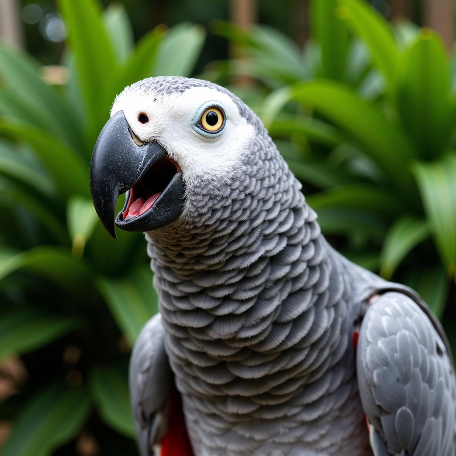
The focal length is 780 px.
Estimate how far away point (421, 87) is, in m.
0.550
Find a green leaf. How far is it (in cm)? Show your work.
Location: (354, 122)
Opposite edges: (290, 86), (410, 160)
Apparent size = sqrt((410 - 290)**2 + (160 - 86)**2) = 141 px
Actual size ~ 10.0 cm
Distance from the camera = focal length * actual size / apparent size = 780 * 10.0 / 141 = 55.3 cm
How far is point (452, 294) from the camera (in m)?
0.565
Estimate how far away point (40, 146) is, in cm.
51.8
